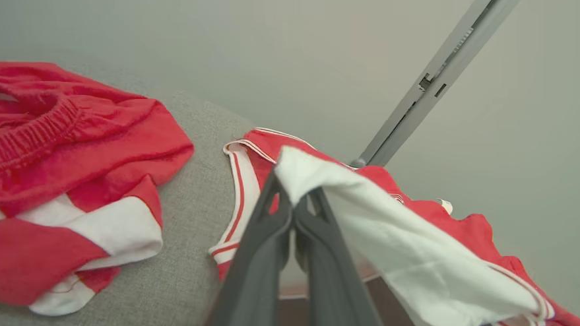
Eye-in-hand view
| which farther the spot at (50, 313) vs the spot at (428, 166) | spot at (428, 166) |
| the spot at (515, 83) distance to camera (cm) | 74.5 |
| the spot at (254, 84) or the spot at (88, 293) farther away | spot at (254, 84) |
| true distance the spot at (50, 313) to the spot at (428, 166) (cm) | 86.6 |
| the spot at (553, 177) depth from viewpoint (cm) | 87.7 |
| measured distance the spot at (254, 84) to the spot at (565, 189) (cm) | 91.0 |
| Distance (the spot at (553, 177), the spot at (515, 83)) (cm) | 32.8 |
| distance camera to the spot at (565, 189) (cm) | 90.0 |
